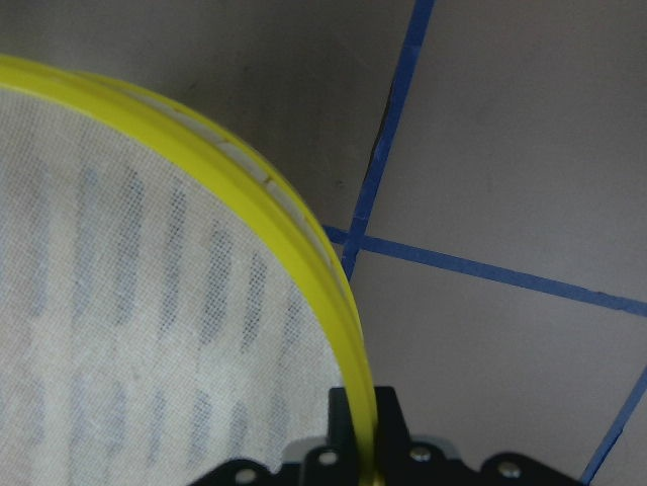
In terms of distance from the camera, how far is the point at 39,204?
0.152 m

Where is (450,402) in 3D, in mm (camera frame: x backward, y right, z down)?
(-341, 88, 119)

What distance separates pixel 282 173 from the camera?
0.280m

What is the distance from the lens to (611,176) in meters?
0.286

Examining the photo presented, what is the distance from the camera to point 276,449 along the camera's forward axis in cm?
17.3

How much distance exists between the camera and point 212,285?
0.160m

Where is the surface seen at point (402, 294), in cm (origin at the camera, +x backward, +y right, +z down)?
(-31.0, 4.9, 3.6)

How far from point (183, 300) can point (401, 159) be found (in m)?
0.164

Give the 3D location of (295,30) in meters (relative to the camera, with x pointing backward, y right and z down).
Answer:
(-0.253, -0.018, -0.113)

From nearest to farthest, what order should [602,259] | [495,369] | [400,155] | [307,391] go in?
[307,391] → [400,155] → [602,259] → [495,369]

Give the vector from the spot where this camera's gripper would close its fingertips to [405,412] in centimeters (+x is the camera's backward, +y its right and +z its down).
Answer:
(-18.4, 4.5, 6.7)

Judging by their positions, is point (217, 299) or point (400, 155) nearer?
point (217, 299)

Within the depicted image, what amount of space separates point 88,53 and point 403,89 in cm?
17.5

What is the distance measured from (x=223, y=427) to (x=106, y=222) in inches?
3.44

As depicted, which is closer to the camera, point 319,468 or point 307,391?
point 319,468

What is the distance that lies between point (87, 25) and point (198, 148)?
0.648 ft

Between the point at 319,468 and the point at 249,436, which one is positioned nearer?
the point at 319,468

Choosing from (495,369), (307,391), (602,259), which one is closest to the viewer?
(307,391)

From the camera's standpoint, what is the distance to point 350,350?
0.122m

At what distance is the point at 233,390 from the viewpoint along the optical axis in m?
0.172

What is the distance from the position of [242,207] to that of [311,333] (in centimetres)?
6.0

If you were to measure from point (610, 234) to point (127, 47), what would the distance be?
31.0 centimetres

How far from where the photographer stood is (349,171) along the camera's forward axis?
0.922 ft

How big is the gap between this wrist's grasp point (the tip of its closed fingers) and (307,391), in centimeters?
2.0

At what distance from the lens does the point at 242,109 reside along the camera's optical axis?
267 millimetres

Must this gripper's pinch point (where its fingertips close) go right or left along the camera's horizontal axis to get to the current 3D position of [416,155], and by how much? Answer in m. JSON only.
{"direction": "right", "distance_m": 0.041}

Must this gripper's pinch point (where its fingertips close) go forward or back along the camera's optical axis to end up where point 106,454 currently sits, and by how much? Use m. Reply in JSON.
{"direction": "forward", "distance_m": 0.023}
